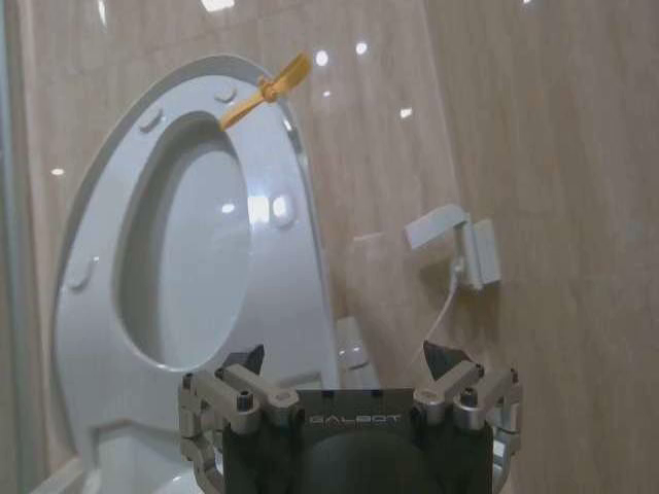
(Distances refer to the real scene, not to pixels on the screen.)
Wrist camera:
Input: Measure how far pixel (555, 303) and pixel (89, 267) are from each other. Tell me briefly.
Output: Around 0.613 m, point to point.
Input: Estimate the camera's range to pixel (89, 267). Tell me briefly.
Output: Looks like 0.452 m.
Input: Judge whether pixel (636, 136) lies more than 0.54 m away from the camera. Answer yes or no.
Output: No
Input: In this picture, how far from the camera is pixel (590, 207)? Answer in a sentence.
Output: The camera is 0.325 m from pixel (590, 207).
Input: Is pixel (555, 303) less than 0.18 m out from the lens? Answer yes or no.
Output: No
Input: Work out how far pixel (542, 177) is from the camera's viewpoint. Answer in a sentence.
Output: Pixel (542, 177) sits about 0.401 m away.
